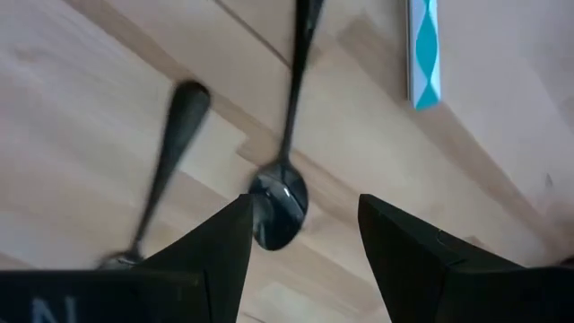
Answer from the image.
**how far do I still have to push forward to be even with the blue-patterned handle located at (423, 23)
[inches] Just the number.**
2

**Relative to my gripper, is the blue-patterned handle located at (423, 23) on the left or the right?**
right

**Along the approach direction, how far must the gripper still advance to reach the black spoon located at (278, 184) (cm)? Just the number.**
6

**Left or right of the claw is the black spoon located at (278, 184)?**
left

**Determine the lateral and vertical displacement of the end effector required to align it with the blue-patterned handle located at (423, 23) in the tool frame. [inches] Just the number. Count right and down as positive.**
2, -3

